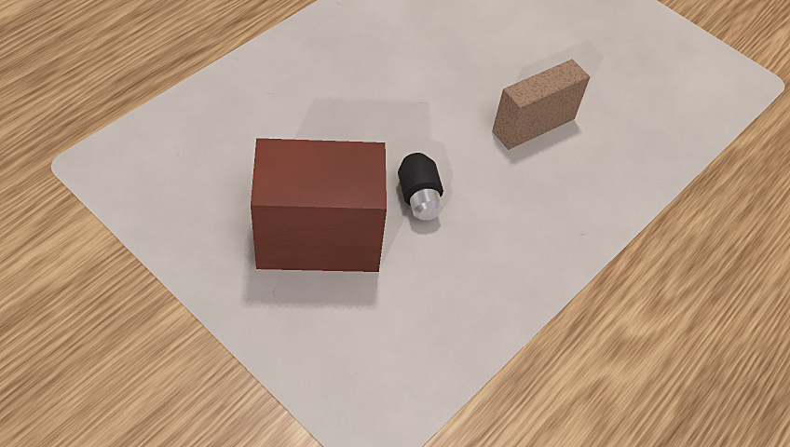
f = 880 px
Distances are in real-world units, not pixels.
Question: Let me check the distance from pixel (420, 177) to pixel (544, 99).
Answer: approximately 9.2 cm

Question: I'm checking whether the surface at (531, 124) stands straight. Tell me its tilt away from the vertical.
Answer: approximately 0°

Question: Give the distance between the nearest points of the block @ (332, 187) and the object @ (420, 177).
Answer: approximately 1.4 cm

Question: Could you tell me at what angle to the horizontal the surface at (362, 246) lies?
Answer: approximately 90°

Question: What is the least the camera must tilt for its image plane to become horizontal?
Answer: approximately 35°

